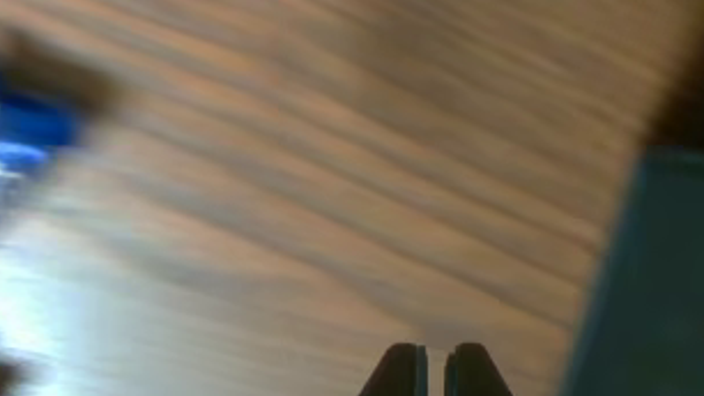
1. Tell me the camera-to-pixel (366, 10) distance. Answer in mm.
220
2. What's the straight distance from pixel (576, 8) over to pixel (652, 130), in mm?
49
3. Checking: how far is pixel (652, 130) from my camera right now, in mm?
241
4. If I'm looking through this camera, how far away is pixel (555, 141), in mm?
236
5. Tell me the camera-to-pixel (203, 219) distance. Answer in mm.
222
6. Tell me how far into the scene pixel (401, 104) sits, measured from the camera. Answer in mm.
226
